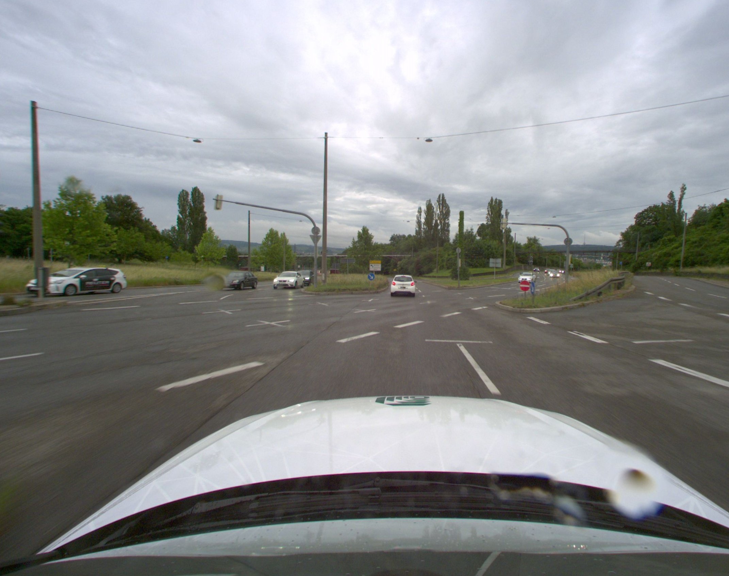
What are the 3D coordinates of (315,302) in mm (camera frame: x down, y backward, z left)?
(692, -16999, 2377)

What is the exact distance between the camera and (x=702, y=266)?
155 ft

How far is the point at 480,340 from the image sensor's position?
24.5 ft

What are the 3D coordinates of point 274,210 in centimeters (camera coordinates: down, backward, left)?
(-524, -2278, 594)

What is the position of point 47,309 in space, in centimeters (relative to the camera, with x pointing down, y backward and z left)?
(68, -1247, 1065)

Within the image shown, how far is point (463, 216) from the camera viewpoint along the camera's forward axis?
177 feet

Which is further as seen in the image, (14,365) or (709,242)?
(709,242)

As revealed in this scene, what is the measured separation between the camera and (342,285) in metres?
24.6

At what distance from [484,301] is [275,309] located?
11.8 m

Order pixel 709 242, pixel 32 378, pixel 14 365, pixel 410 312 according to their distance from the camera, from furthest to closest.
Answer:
pixel 709 242 > pixel 410 312 > pixel 14 365 > pixel 32 378

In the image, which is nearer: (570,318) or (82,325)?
(82,325)

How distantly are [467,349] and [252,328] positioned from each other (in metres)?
5.73

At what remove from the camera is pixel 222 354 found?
647 centimetres

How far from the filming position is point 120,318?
10748 mm

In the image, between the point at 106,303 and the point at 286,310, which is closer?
the point at 286,310

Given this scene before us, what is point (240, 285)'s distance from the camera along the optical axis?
2501cm

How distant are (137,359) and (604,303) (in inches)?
640

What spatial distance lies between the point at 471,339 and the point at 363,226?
6081 centimetres

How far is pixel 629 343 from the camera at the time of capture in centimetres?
677

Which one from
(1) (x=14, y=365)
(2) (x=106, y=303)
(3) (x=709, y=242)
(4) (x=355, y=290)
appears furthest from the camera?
(3) (x=709, y=242)

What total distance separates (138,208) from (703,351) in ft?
295

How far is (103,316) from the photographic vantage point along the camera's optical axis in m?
10.9

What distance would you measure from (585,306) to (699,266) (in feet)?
185
